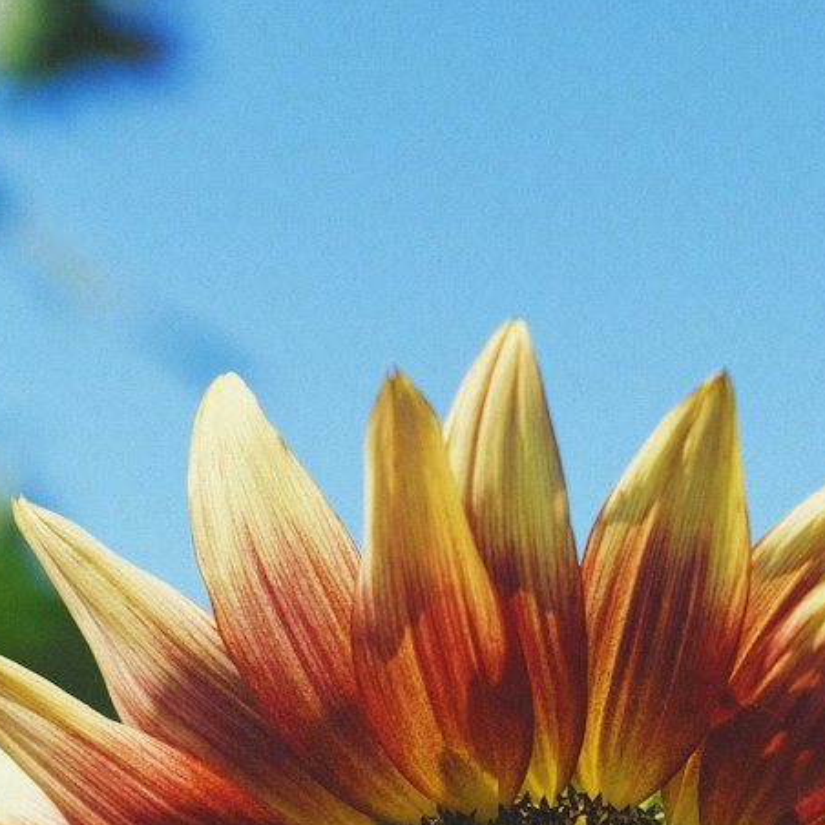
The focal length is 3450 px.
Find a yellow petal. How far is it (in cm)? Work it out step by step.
Location: (528, 537)
Edge pixels: (490, 340), (566, 780)
Apparent size = sqrt((566 - 490)^2 + (780 - 340)^2) = 447 px
Actual size ≈ 3.8 cm
Depth = focal length * actual size / apparent size = 3450 * 3.8 / 447 = 29.3 cm
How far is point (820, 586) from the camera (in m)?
0.291
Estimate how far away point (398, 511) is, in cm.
29.4
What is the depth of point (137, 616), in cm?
30.0
